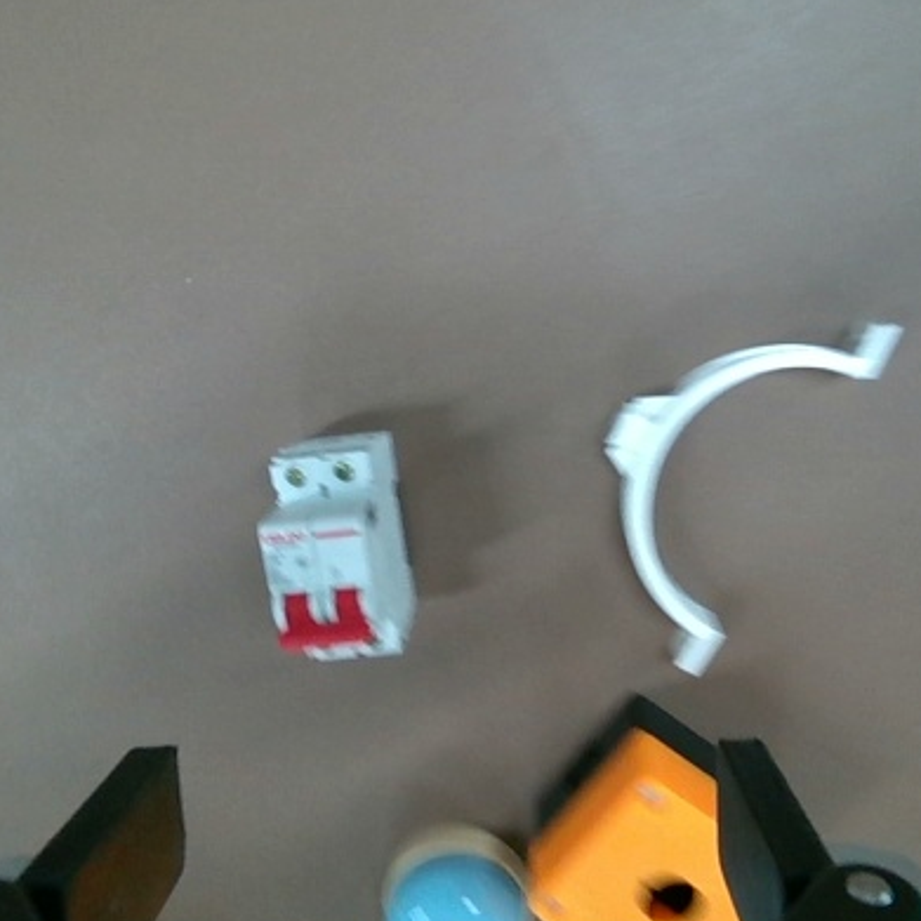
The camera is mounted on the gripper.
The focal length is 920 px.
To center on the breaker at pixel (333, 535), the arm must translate left.
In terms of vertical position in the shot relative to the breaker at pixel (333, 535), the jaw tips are further down.
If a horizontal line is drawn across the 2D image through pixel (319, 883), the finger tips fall above it.
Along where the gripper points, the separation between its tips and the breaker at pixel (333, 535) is 0.145m.
